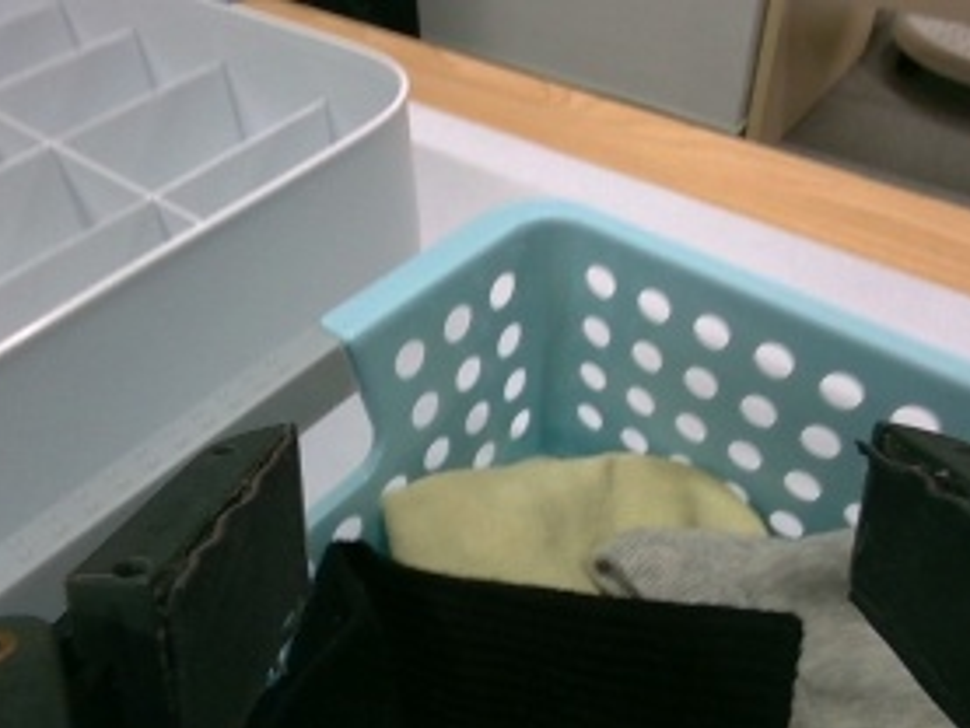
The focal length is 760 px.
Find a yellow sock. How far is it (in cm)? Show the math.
Location: (548, 509)
Endpoints: (385, 541), (751, 510)
Size in the image = √((751 - 385)² + (541 - 510)²) = 367 px
Physical size ≈ 8.9 cm
Depth = focal length · physical size / size in the image = 760 · 8.9 / 367 = 18.4 cm
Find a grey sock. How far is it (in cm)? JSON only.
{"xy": [845, 698], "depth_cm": 15.0}
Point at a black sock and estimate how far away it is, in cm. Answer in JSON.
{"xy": [548, 698], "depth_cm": 14.5}
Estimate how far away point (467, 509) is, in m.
0.178
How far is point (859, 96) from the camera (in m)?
1.581
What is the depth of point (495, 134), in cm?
36.8
